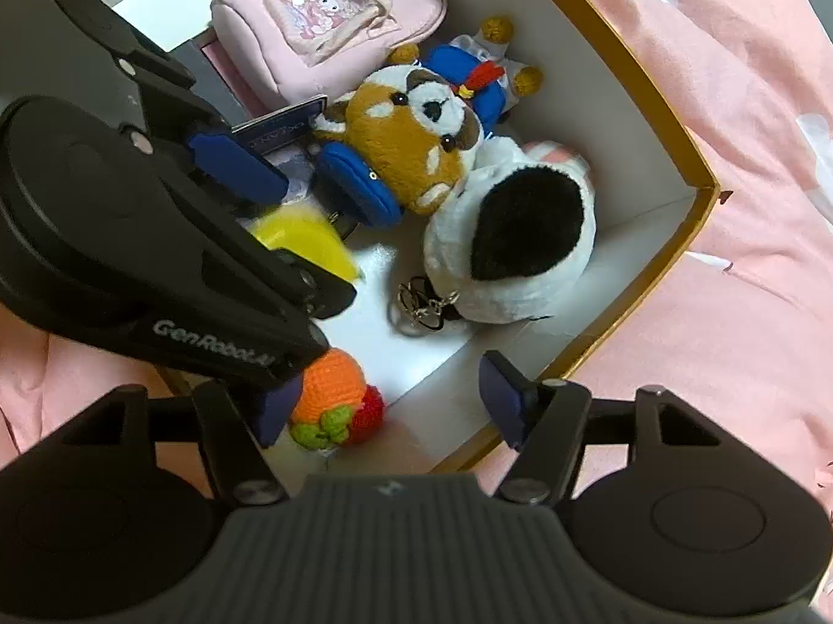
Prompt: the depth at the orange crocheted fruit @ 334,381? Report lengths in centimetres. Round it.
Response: 20 cm

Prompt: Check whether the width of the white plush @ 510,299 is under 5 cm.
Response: No

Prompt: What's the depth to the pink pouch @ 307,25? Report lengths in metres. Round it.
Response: 0.20 m

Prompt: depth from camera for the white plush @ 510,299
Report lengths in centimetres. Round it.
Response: 18 cm

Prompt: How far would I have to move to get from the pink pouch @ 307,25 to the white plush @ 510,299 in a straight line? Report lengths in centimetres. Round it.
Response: 16 cm

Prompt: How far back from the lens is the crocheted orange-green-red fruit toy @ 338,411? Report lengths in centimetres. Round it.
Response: 20 cm

